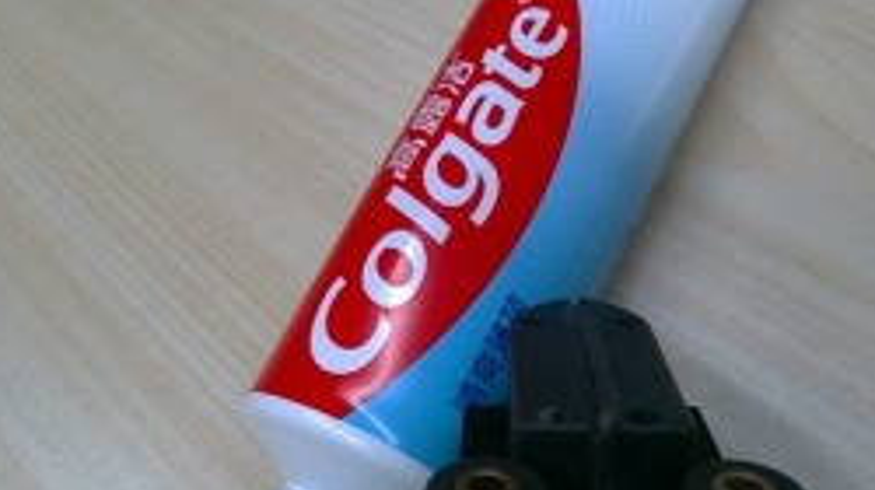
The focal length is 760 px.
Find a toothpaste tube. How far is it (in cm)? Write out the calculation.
Location: (495, 218)
Edges: (391, 156), (603, 278)
Size in pixels = √((603 - 391)² + (278 - 156)²) = 245 px
True size ≈ 3.9 cm
Distance = focal length · true size / size in pixels = 760 · 3.9 / 245 = 12.1 cm
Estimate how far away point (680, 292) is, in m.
0.136
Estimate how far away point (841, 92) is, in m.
0.148
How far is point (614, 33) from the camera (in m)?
0.127
